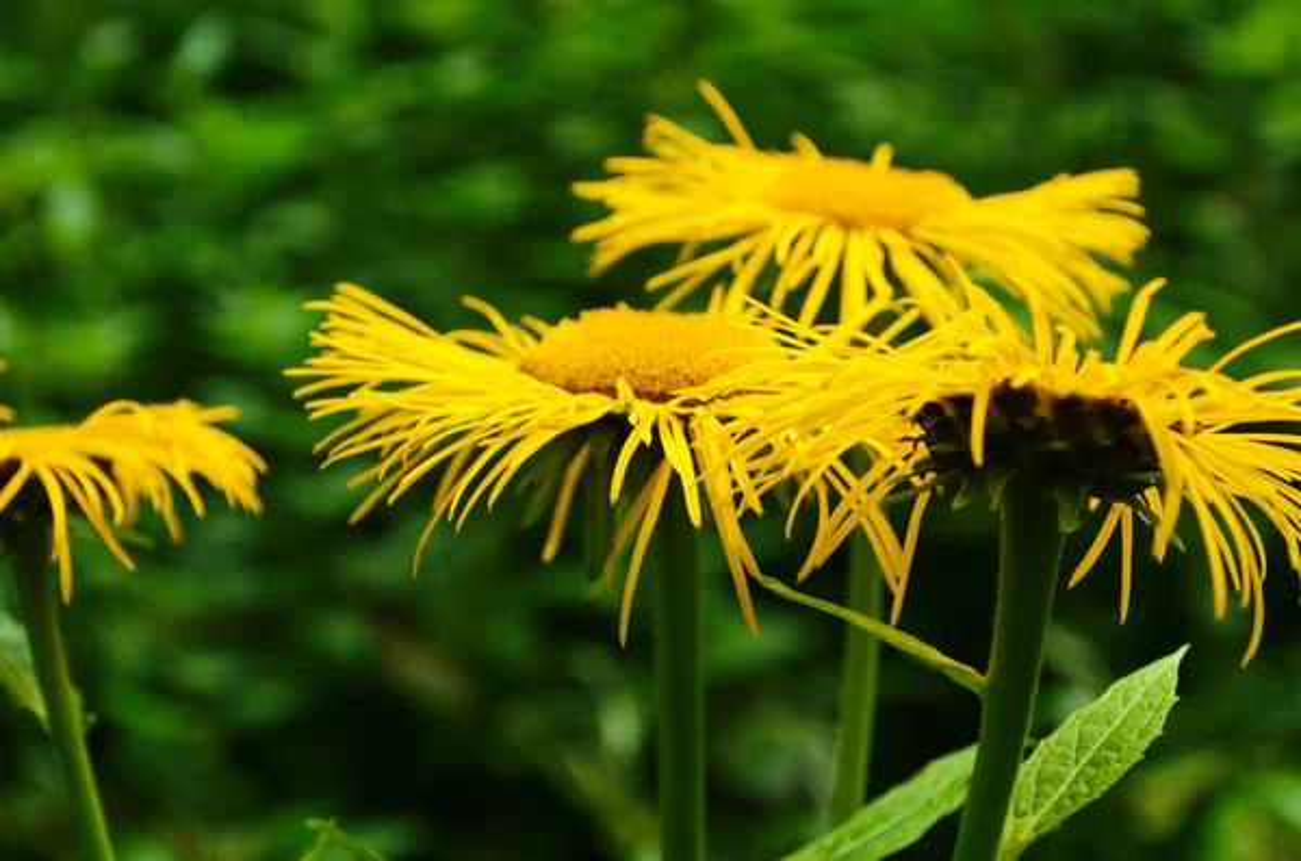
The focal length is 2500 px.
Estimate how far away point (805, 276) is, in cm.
34.1
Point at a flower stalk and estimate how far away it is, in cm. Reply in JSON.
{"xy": [857, 686], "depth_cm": 32.5}
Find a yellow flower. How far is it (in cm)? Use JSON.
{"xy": [859, 226], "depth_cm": 34.7}
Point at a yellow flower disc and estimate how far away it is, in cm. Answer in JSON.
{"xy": [640, 352], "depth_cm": 29.7}
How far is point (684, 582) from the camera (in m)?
0.297
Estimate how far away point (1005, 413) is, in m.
0.259
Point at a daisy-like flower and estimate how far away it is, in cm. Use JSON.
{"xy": [540, 415], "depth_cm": 28.6}
